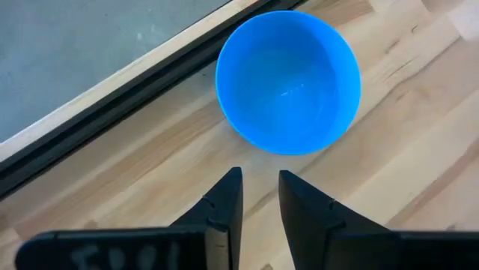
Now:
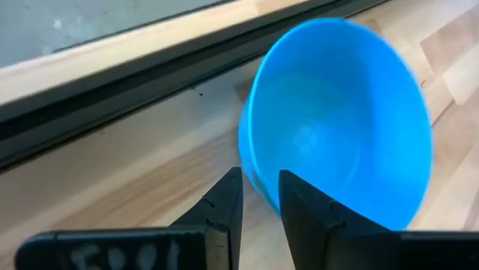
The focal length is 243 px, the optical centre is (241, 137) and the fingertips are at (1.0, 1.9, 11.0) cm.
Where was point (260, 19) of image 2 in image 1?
[238, 15]
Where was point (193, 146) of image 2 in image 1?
[196, 109]
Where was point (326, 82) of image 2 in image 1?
[290, 51]
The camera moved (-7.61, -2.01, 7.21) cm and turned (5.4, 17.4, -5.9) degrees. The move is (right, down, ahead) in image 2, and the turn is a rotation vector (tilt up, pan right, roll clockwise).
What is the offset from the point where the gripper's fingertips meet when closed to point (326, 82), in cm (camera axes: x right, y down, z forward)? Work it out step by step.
In image 1: (290, 51)
Lens distortion: small
Without the rotation = (290, 51) rotated by (-5.4, -17.4, 5.9) degrees = (222, 79)
Parallax in x = 222 - 326 = -104 px
Pixels from centre = 222 - 241 = -19 px
Depth = (focal length * move right - pixels from centre * move ahead) / parallax = (243 * (-7.61) - (-19) * 7.21) / (-104) = (-1849.23 - (-136.99)) / (-104) = -1712.24 / (-104) = 16.5 cm
Right of the camera = (x - centre x) * depth / focal length = (326 - 241) * 16.5 / 243 = 5.8 cm
Down from the camera = (y - centre y) * depth / focal length = (82 - 137) * 16.5 / 243 = -3.7 cm
Offset = (right, down, depth) - fingertips = (5.8, -3.7, 16.5) - (1.0, 1.9, 11.0) = (4.8, -5.6, 5.5) cm
Would closing now pinch that exact spot? no
